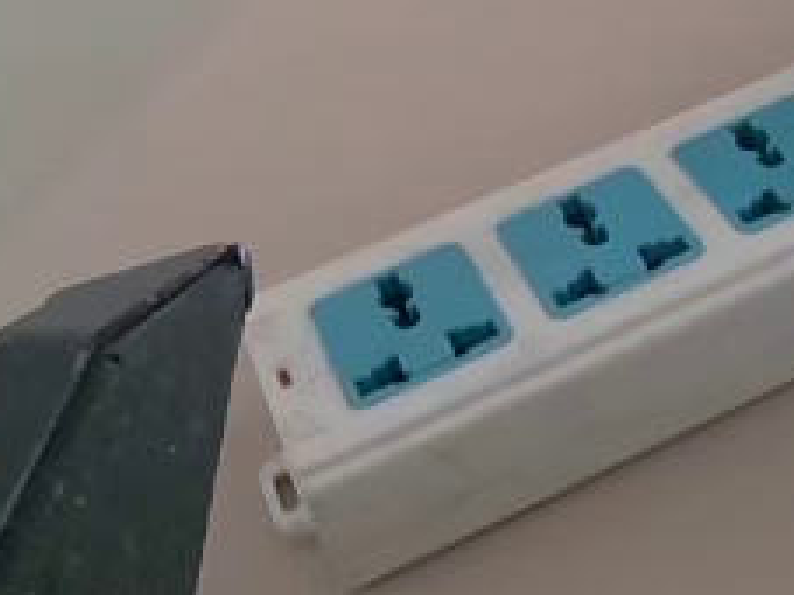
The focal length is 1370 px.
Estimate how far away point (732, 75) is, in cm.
37.0
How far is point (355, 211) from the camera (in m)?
0.352
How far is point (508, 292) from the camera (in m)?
0.277
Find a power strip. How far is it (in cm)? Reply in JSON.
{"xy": [463, 369], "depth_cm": 26.3}
